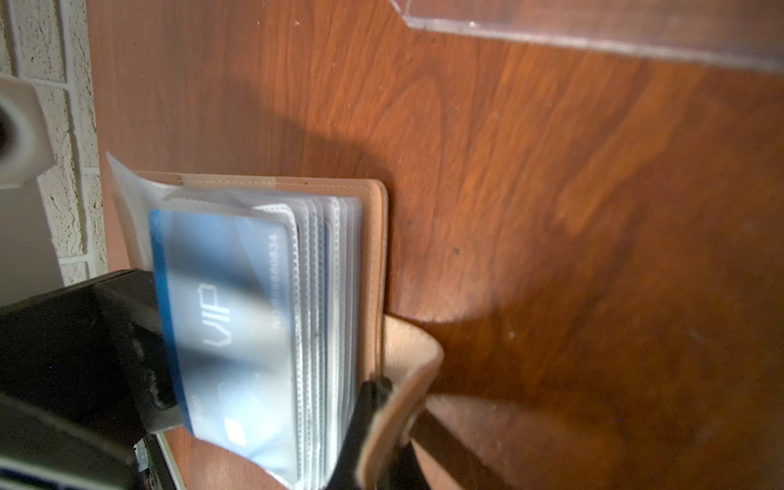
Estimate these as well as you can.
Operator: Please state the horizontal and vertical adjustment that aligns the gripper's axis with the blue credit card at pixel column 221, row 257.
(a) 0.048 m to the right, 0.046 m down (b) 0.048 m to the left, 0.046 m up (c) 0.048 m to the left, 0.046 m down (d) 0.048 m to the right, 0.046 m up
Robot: (b) 0.048 m to the left, 0.046 m up
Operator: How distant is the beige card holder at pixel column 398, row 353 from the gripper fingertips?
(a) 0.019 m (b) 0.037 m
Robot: (a) 0.019 m
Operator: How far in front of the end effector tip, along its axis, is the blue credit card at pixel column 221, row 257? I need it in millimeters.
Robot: 10 mm
